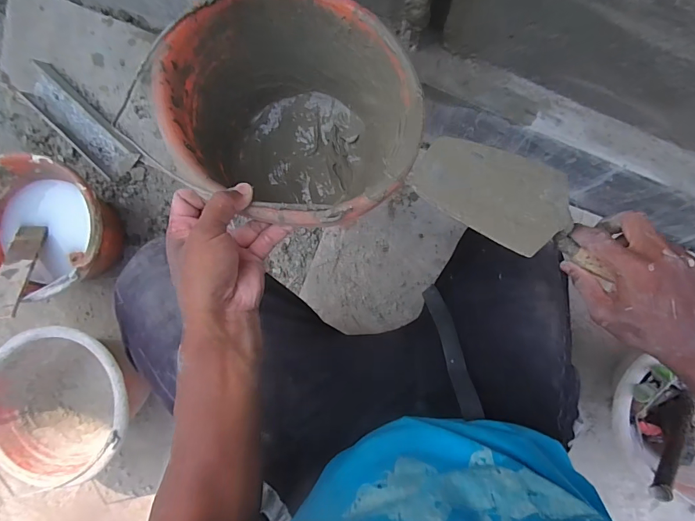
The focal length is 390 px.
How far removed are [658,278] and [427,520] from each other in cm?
25.6

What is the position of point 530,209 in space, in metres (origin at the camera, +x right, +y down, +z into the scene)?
(0.164, -0.046, 0.340)

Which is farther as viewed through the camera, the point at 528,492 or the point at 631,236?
the point at 631,236

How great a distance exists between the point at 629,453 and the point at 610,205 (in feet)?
1.22

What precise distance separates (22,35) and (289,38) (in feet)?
2.26

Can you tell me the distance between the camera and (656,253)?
1.015ft

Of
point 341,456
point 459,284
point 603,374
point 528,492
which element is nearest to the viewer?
point 528,492

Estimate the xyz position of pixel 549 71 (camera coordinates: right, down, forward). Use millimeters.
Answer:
(250, -232, 469)

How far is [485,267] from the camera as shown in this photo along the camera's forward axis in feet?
1.75

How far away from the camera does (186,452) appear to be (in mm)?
295

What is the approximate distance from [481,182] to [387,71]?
0.16 m

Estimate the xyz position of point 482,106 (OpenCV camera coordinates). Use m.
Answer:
(0.186, -0.210, 0.525)

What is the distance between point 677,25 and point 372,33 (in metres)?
0.28

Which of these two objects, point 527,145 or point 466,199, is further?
point 527,145

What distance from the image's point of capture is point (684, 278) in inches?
11.70

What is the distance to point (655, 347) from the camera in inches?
11.92

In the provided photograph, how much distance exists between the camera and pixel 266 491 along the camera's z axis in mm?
417

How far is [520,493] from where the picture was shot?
281 mm

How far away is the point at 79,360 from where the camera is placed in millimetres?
780

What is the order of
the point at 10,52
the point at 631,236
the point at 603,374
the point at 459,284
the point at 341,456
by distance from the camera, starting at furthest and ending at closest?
the point at 10,52 > the point at 603,374 > the point at 459,284 > the point at 341,456 > the point at 631,236

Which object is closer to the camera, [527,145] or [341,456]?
[341,456]

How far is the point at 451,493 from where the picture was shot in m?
0.29

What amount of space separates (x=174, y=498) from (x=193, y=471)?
0.03m
